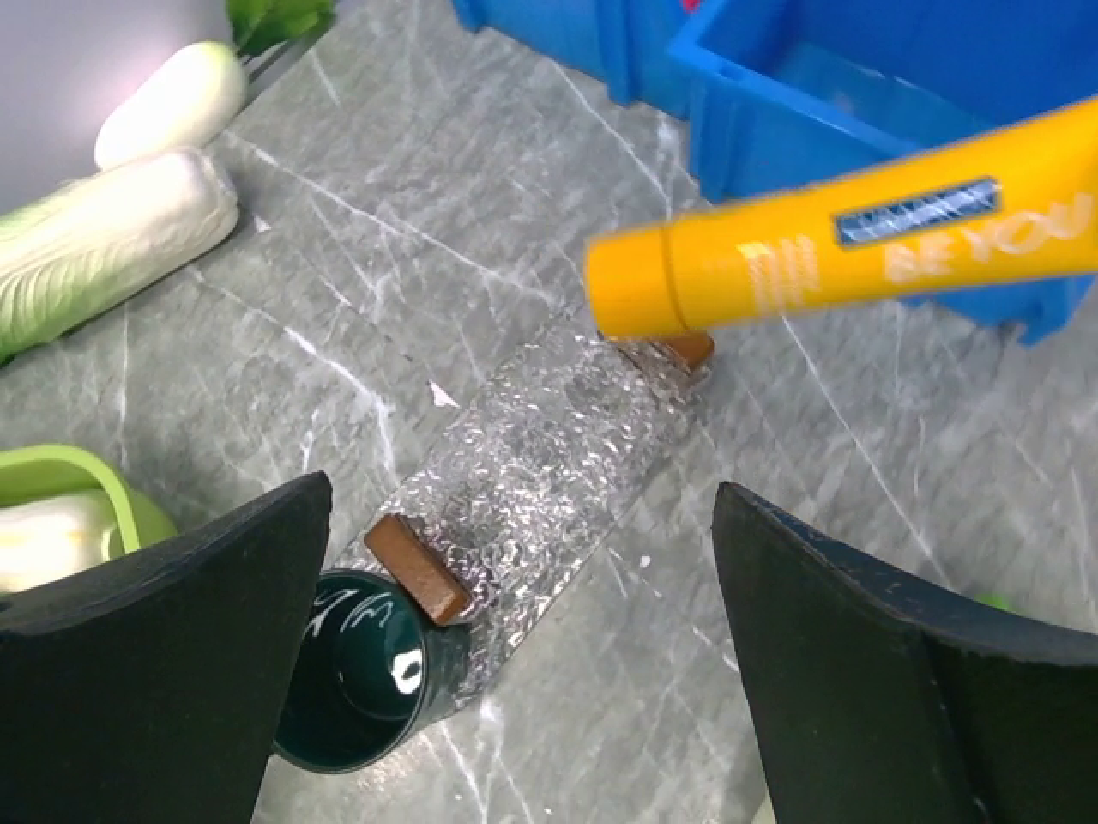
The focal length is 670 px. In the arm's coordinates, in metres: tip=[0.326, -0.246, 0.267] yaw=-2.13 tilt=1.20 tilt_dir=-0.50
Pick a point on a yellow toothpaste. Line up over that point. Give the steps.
Yellow toothpaste: at (985, 210)
Going straight down, the gripper lands at: (599, 581)
Error right in the image ≈ 0.101 m
Error up in the image ≈ 0.057 m
Image right, in the arm's axes = (cos(yaw), sin(yaw)) = (cos(-2.13), sin(-2.13)) = (-0.531, -0.848)
Image up, in the arm's axes = (-sin(yaw), cos(yaw)) = (0.848, -0.531)
Move = error right · image right + error up · image up = 0.101 · (-0.531, -0.848) + 0.057 · (0.848, -0.531) = (-0.005, -0.116) m
Goal = tip + move = (0.326, -0.246) + (-0.005, -0.116) = (0.321, -0.362) m
Length of the move = √((-0.005)² + (-0.116)²) = 0.116 m
Lined up before moving (within 0.02 m)? 0.116 ≥ 0.02, so no
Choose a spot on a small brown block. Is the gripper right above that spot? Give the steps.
Small brown block: at (417, 567)
Going straight down, the gripper lands at: (599, 581)
Error right in the image ≈ -0.080 m
Error up in the image ≈ 0.000 m
Image right, in the arm's axes = (cos(yaw), sin(yaw)) = (cos(-2.13), sin(-2.13)) = (-0.531, -0.848)
Image up, in the arm's axes = (-sin(yaw), cos(yaw)) = (0.848, -0.531)
Move = error right · image right + error up · image up = -0.080 · (-0.531, -0.848) + 0.000 · (0.848, -0.531) = (0.042, 0.068) m
Goal = tip + move = (0.326, -0.246) + (0.042, 0.068) = (0.368, -0.178) m
Length of the move = √(0.042² + 0.068²) = 0.080 m
Lined up (within 0.02 m)? 0.080 ≥ 0.02, so no
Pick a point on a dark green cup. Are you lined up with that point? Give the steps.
Dark green cup: at (380, 673)
Going straight down, the gripper lands at: (599, 581)
Error right in the image ≈ -0.123 m
Error up in the image ≈ -0.052 m
Image right, in the arm's axes = (cos(yaw), sin(yaw)) = (cos(-2.13), sin(-2.13)) = (-0.531, -0.848)
Image up, in the arm's axes = (-sin(yaw), cos(yaw)) = (0.848, -0.531)
Move = error right · image right + error up · image up = -0.123 · (-0.531, -0.848) + (-0.052) · (0.848, -0.531) = (0.021, 0.132) m
Goal = tip + move = (0.326, -0.246) + (0.021, 0.132) = (0.347, -0.114) m
Length of the move = √(0.021² + 0.132²) = 0.134 m
Lined up (within 0.02 m)? 0.134 ≥ 0.02, so no
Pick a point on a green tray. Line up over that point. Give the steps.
Green tray: at (47, 471)
Going straight down, the gripper lands at: (599, 581)
Error right in the image ≈ -0.308 m
Error up in the image ≈ 0.054 m
Image right, in the arm's axes = (cos(yaw), sin(yaw)) = (cos(-2.13), sin(-2.13)) = (-0.531, -0.848)
Image up, in the arm's axes = (-sin(yaw), cos(yaw)) = (0.848, -0.531)
Move = error right · image right + error up · image up = -0.308 · (-0.531, -0.848) + 0.054 · (0.848, -0.531) = (0.209, 0.233) m
Goal = tip + move = (0.326, -0.246) + (0.209, 0.233) = (0.535, -0.013) m
Length of the move = √(0.209² + 0.233²) = 0.313 m
Lined up before moving (within 0.02 m)? 0.313 ≥ 0.02, so no
